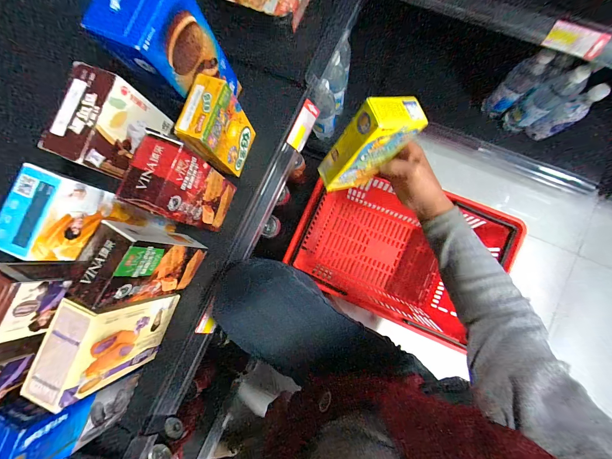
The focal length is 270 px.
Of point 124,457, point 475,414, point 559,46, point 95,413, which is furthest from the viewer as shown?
point 559,46

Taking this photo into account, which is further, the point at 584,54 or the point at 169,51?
the point at 584,54

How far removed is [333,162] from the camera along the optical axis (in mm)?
421

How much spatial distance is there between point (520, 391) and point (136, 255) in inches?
16.77

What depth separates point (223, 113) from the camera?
1.268 ft

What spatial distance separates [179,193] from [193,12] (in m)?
0.234

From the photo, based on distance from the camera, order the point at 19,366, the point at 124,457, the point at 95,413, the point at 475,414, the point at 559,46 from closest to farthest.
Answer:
the point at 475,414 → the point at 19,366 → the point at 95,413 → the point at 124,457 → the point at 559,46

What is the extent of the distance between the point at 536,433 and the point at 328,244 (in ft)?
2.285

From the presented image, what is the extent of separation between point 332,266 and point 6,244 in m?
0.728

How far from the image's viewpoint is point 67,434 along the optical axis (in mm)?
361

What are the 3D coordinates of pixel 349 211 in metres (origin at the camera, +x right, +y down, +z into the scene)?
(0.144, -0.060, 0.889)

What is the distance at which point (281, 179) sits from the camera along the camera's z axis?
0.526 m

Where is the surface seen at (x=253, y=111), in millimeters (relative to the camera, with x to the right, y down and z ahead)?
(-100, -226, 521)

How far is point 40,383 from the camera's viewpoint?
12.51 inches

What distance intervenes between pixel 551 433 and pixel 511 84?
0.779 meters

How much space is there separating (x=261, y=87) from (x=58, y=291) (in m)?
0.454

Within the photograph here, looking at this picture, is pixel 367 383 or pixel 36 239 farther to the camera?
pixel 367 383

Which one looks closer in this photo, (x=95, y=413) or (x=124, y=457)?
(x=95, y=413)

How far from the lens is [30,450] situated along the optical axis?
1.039 feet

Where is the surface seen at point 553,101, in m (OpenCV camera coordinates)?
(0.595, -0.306, 0.650)

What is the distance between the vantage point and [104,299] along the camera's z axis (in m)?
0.314

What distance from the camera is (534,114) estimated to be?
0.696m

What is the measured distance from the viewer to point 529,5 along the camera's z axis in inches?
23.90
